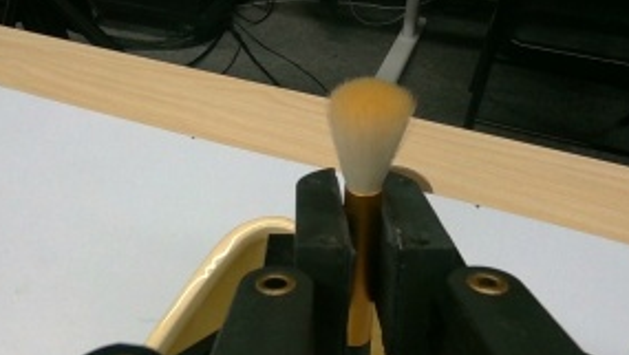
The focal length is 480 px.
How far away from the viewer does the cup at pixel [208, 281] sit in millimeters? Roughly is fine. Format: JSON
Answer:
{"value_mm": 137}
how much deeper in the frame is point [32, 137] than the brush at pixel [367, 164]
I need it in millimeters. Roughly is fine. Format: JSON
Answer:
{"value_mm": 256}
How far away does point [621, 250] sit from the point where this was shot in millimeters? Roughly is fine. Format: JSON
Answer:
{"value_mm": 273}
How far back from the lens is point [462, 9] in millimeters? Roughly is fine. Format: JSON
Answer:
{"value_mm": 1847}
